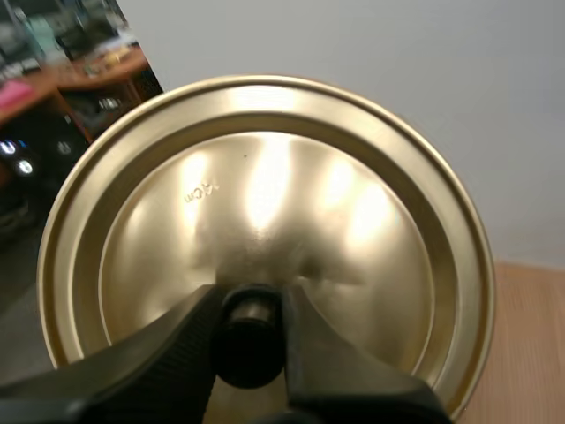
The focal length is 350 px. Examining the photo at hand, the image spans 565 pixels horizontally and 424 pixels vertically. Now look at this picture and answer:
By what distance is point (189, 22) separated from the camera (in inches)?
17.30

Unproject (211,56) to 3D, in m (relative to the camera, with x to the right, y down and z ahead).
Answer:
(-0.102, -0.205, 0.465)

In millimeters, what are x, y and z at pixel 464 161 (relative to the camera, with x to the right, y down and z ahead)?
(220, -57, 424)

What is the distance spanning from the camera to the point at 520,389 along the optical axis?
1.226 feet

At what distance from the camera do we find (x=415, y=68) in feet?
1.21

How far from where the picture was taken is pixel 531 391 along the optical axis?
0.37 meters

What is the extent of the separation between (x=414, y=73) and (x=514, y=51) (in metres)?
0.09

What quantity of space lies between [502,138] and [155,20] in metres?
0.46

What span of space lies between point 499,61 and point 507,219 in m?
0.22

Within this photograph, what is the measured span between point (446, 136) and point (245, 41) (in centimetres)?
27.1

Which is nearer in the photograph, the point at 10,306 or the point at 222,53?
the point at 222,53

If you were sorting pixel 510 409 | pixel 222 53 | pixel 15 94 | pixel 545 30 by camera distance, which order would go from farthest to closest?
pixel 15 94 > pixel 222 53 > pixel 510 409 > pixel 545 30

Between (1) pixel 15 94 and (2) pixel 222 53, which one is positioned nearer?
(2) pixel 222 53

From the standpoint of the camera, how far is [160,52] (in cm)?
49.8

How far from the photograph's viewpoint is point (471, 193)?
0.45 meters

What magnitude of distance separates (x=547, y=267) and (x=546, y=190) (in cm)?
12.3

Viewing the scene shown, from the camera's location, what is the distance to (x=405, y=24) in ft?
1.11

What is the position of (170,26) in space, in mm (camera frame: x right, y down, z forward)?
(-154, -241, 456)

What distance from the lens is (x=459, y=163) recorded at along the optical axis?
0.43 meters

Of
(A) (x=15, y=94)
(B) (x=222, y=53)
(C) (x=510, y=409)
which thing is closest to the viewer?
(C) (x=510, y=409)

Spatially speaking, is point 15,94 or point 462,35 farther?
point 15,94

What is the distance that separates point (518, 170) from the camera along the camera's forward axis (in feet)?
1.32

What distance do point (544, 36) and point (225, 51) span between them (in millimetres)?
346
